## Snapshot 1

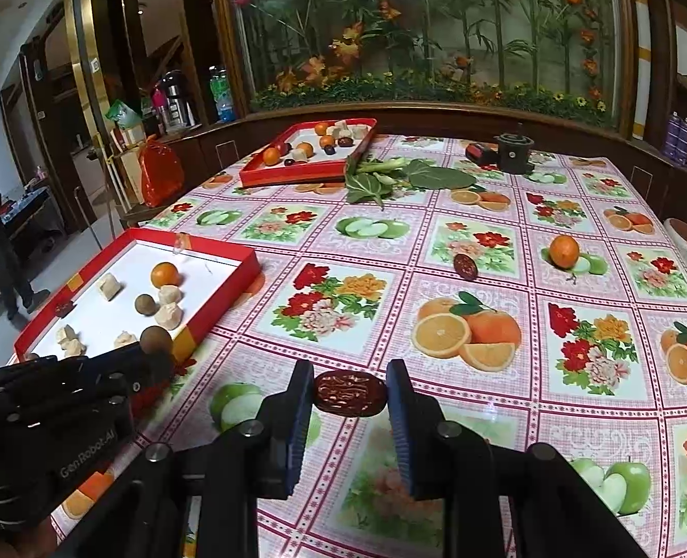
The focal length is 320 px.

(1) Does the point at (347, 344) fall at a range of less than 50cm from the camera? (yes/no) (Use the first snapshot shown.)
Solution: yes
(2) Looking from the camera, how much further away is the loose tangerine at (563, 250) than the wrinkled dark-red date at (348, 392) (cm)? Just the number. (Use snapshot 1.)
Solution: 15.7
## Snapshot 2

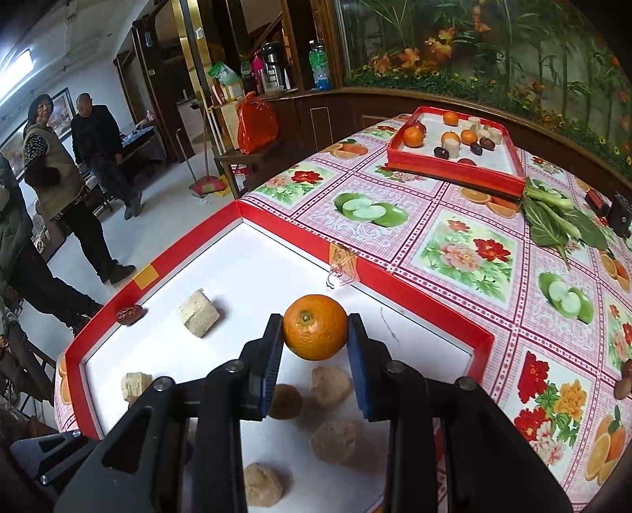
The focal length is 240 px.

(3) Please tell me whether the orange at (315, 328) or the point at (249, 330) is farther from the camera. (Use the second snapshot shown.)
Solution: point at (249, 330)
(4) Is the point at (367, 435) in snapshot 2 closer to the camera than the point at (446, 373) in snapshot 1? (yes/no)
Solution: yes
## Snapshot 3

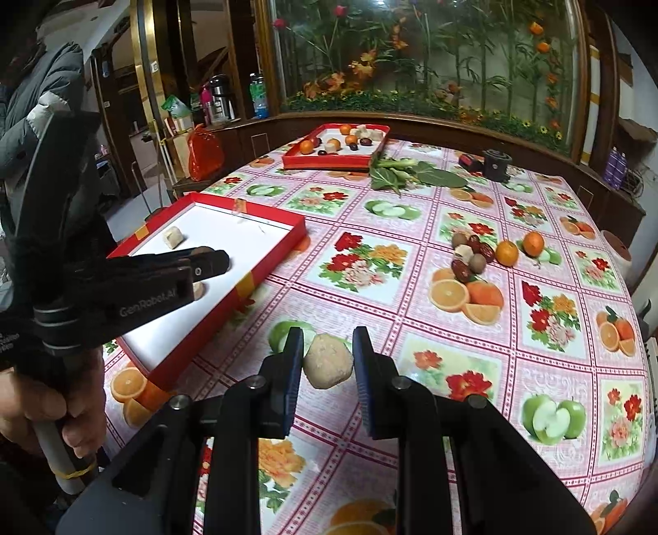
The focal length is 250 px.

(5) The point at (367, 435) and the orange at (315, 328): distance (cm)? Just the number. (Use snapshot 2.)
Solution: 7.7
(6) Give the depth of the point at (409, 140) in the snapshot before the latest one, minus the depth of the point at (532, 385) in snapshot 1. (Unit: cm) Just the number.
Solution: 15.2
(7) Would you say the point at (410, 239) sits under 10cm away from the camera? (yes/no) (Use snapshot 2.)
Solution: no
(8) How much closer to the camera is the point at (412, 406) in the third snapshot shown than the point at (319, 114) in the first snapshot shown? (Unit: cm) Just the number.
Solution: 120.7
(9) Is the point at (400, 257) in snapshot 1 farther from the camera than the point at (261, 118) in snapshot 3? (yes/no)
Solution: no
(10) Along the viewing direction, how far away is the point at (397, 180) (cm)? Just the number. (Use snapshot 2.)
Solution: 29.5
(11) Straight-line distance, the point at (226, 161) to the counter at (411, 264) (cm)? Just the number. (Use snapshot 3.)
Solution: 159.6
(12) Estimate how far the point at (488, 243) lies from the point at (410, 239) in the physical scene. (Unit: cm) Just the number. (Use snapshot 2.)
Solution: 8.5
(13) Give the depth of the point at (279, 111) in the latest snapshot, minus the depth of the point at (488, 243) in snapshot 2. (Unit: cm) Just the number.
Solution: 114.3
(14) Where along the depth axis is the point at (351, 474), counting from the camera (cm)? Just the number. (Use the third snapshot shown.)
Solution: 13.4
